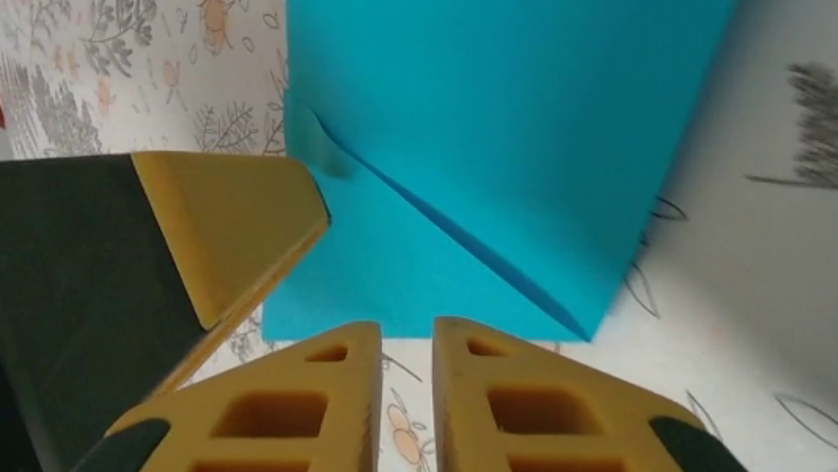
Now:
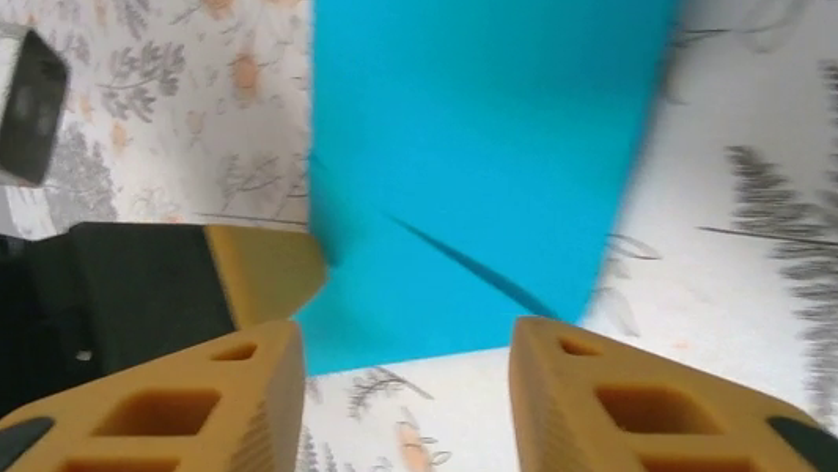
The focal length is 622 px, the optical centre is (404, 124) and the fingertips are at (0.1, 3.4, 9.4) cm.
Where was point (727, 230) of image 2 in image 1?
[783, 180]
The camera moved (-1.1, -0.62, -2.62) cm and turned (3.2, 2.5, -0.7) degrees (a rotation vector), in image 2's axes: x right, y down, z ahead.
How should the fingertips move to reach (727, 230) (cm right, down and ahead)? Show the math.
In image 1: (783, 180)
Lens distortion: small
Without the rotation = (783, 180) rotated by (-3.2, -2.5, 0.7) degrees = (748, 218)
Disparity in x = 748 - 727 = 21 px
Pixels from centre = 748 - 404 = 344 px
Depth = (focal length · move right - pixels from centre · move ahead) / disparity = (622 · (-1.1) - 344 · (-2.62)) / 21 = (-684.2 - (-901.28)) / 21 = 217.08 / 21 = 10.3 cm
Right of the camera = (x - centre x) · depth / focal length = (727 - 404) · 10.3 / 622 = 5.3 cm
Down from the camera = (y - centre y) · depth / focal length = (230 - 124) · 10.3 / 622 = 1.8 cm
From the fingertips = (right, down, depth) - fingertips = (5.3, 1.8, 10.3) - (0.1, 3.4, 9.4) = (5.2, -1.6, 0.9) cm
If I closed now, would that point be between the fingertips? no
